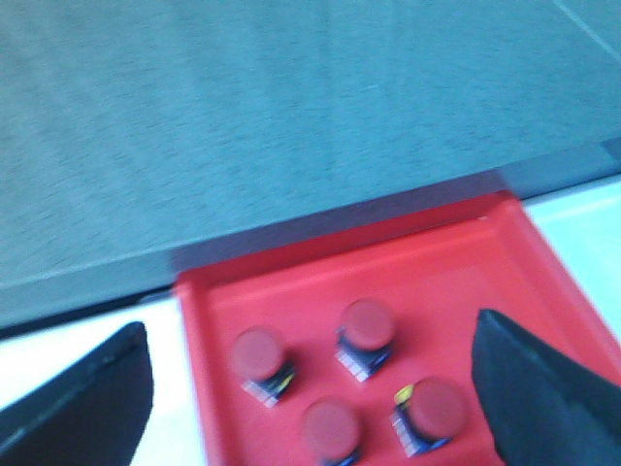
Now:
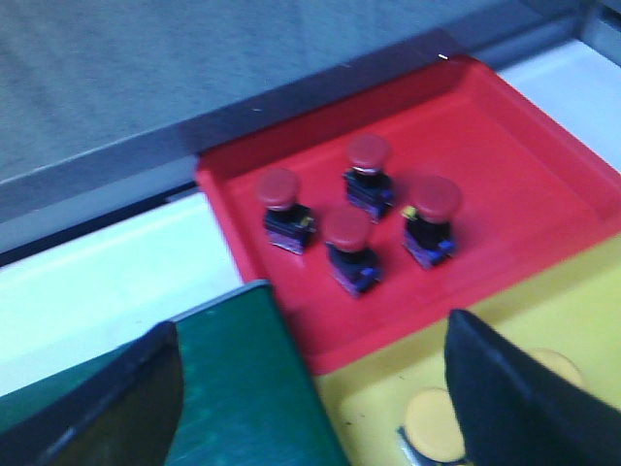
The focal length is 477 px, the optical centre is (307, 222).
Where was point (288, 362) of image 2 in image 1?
out of view
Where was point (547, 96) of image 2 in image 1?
[577, 240]
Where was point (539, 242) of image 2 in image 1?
hidden
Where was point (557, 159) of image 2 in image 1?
[577, 341]
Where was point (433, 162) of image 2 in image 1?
[438, 308]
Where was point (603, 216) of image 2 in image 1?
hidden
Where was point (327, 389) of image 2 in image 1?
out of view
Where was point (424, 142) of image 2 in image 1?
[432, 277]
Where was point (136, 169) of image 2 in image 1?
[101, 287]
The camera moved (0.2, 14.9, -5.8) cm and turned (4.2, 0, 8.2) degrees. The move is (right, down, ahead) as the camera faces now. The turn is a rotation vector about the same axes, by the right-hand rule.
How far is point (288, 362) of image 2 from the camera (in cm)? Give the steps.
Same point in image 1: out of view, so can't triangulate
Estimated depth ~ 30.4 cm
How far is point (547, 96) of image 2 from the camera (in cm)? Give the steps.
Same point in image 1: (577, 240)
Lens distortion: small
With the camera's turn undone = (577, 240) rotated by (-4.2, 0, -8.2) degrees = (580, 236)
Parallax in y = 236 - 96 = 140 px
Pixels from centre = 236 - 222 = 14 px
Depth = (focal length * move down - pixels from centre * move ahead) / parallax = (477 * 14.9 - 14 * (-5.8)) / 140 = (7107.3 - (-81.2)) / 140 = 7188.5 / 140 = 51.3 cm
